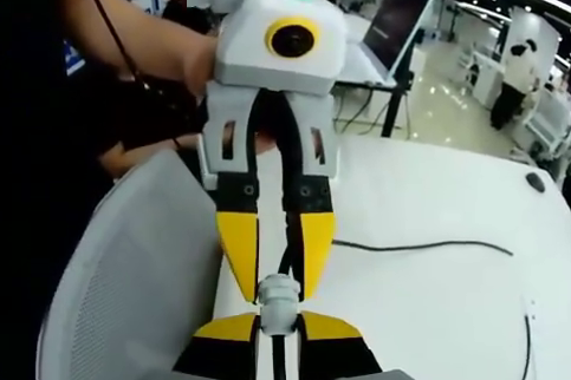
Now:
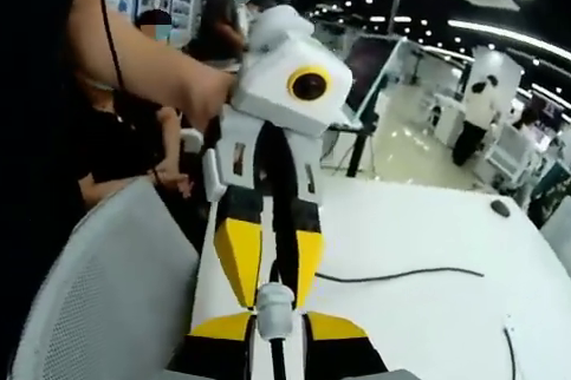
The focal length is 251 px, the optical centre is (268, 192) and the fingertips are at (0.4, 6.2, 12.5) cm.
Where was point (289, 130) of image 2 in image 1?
[290, 92]
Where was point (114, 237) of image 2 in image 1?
[137, 212]
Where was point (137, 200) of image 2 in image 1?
[160, 170]
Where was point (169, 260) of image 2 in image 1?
[197, 227]
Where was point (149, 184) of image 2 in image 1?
[173, 152]
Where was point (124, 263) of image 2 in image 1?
[150, 236]
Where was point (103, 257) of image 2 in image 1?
[128, 234]
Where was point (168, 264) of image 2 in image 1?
[196, 232]
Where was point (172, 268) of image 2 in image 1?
[200, 235]
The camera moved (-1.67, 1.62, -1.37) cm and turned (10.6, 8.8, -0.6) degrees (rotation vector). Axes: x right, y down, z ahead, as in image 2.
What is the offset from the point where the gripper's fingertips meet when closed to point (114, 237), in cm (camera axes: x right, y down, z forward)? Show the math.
Same point in image 1: (137, 212)
Lens distortion: too large to triangulate
Depth by eye ~ 25.3 cm
Right of the camera ~ -18.3 cm
Down from the camera ~ 5.3 cm
From the fingertips = (right, down, depth) - fingertips = (-18.3, 5.3, 25.3) - (0.4, 6.2, 12.5) = (-18.7, -0.9, 12.8) cm
Would closing now pinch that exact spot? no
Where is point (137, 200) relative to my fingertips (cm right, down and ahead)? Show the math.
Same point in image 1: (160, 170)
Lens distortion: too large to triangulate
Depth by eye ~ 29.5 cm
Right of the camera ~ -17.0 cm
Down from the camera ~ 0.9 cm
From the fingertips = (right, down, depth) - fingertips = (-17.0, 0.9, 29.5) - (0.4, 6.2, 12.5) = (-17.4, -5.3, 17.0) cm
Would closing now pinch that exact spot? no
